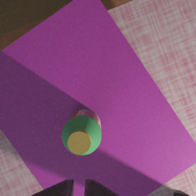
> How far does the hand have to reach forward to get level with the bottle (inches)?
In the gripper's forward direction, the gap from the tips to the bottle measures 5.8 inches.
